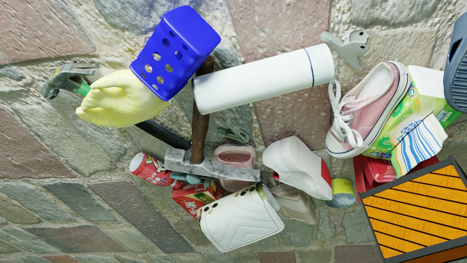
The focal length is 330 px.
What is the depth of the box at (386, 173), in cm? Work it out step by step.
Edge pixels: (355, 188), (436, 156)
Physical size parallel to the image plane ≈ 19.8 cm
Size in the image = sqrt((436 - 355)^2 + (188 - 156)^2) = 87 px
Distance from the camera = focal length * physical size / size in the image = 330 * 19.8 / 87 = 75.1 cm
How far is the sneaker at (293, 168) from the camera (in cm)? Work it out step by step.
Edge pixels: (270, 144), (332, 199)
Physical size parallel to the image plane ≈ 20.1 cm
Size in the image = sqrt((332 - 270)^2 + (199 - 144)^2) = 83 px
Distance from the camera = focal length * physical size / size in the image = 330 * 20.1 / 83 = 79.9 cm
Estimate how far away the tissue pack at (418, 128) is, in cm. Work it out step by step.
Edge pixels: (443, 71), (394, 168)
Physical size parallel to the image plane ≈ 20.3 cm
Size in the image = sqrt((443 - 394)^2 + (168 - 71)^2) = 109 px
Distance from the camera = focal length * physical size / size in the image = 330 * 20.3 / 109 = 61.5 cm
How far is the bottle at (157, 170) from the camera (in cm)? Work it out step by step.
Edge pixels: (132, 159), (181, 184)
Physical size parallel to the image plane ≈ 14.1 cm
Size in the image = sqrt((181 - 132)^2 + (184 - 159)^2) = 55 px
Distance from the camera = focal length * physical size / size in the image = 330 * 14.1 / 55 = 84.6 cm
